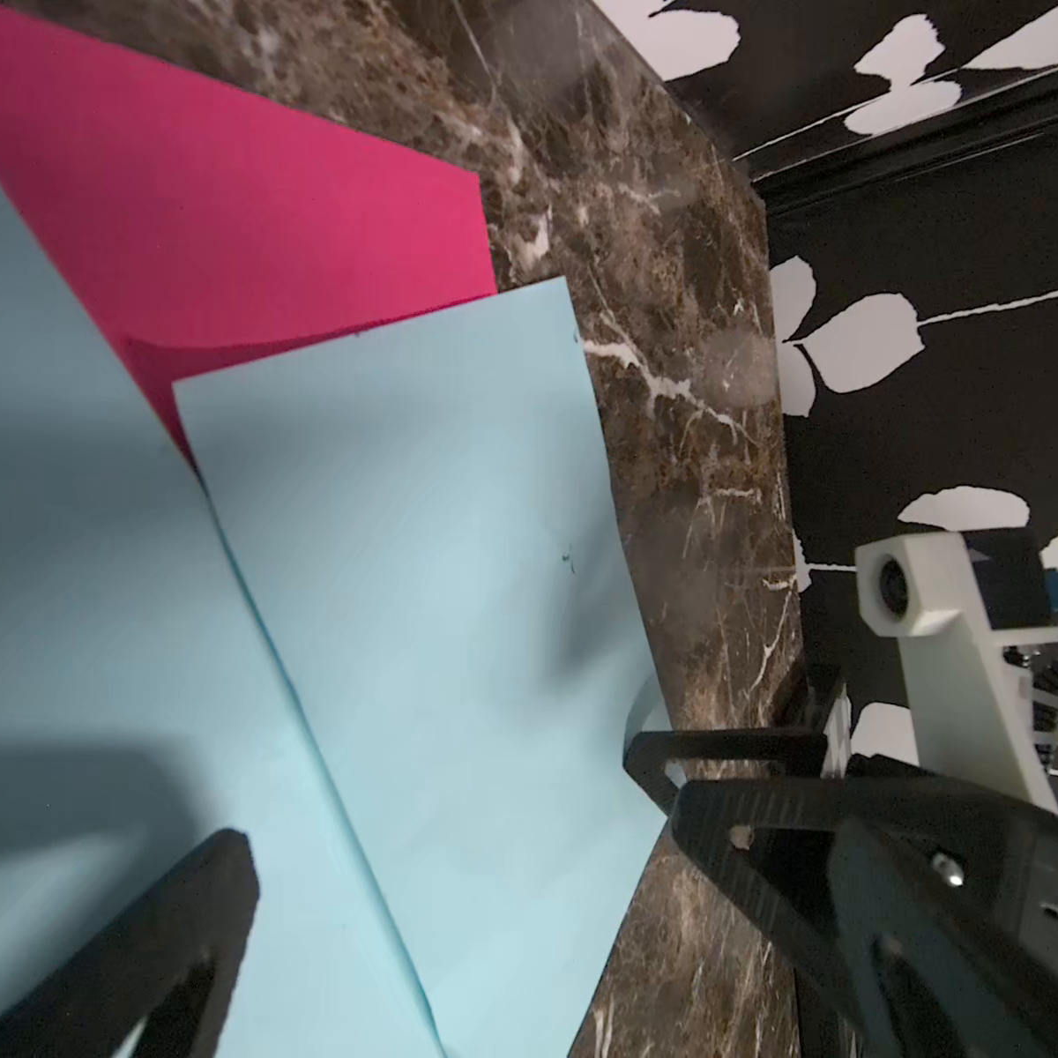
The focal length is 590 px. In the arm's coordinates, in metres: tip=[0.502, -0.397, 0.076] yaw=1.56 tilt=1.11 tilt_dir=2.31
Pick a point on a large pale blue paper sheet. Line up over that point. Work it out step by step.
Large pale blue paper sheet: pixel (402, 453)
Going straight down, the gripper lands at: (339, 802)
Gap right in the image ≈ 0.011 m
Gap up in the image ≈ 0.072 m
Image right, in the arm's axes = (cos(yaw), sin(yaw)) = (cos(1.56), sin(1.56)) = (0.011, 1.000)
Image up, in the arm's axes = (-sin(yaw), cos(yaw)) = (-1.000, 0.011)
Move = gap right * image right + gap up * image up = 0.011 * (0.011, 1.000) + 0.072 * (-1.000, 0.011) = (-0.072, 0.012) m
Goal = tip + move = (0.502, -0.397) + (-0.072, 0.012) = (0.430, -0.385) m
Length of the move = sqrt((-0.072)^2 + 0.012^2) = 0.073 m
Already lined up (within 0.02 m)? 0.073 >= 0.02, so no
